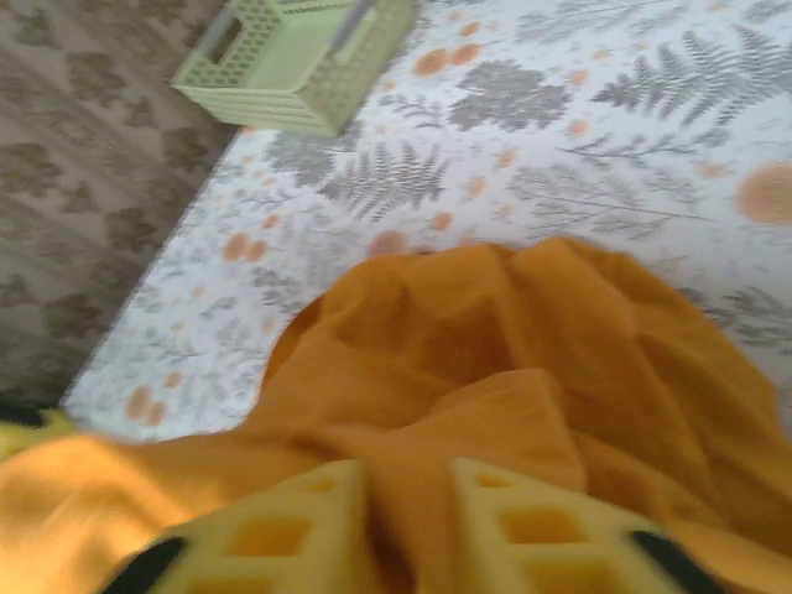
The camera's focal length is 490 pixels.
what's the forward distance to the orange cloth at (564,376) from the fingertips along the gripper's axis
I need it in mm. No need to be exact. Approx. 161 mm
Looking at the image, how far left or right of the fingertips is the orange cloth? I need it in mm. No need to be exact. Right 95 mm
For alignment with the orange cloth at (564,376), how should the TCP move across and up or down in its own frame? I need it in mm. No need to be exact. Right 95 mm, down 87 mm
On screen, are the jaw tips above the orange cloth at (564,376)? No
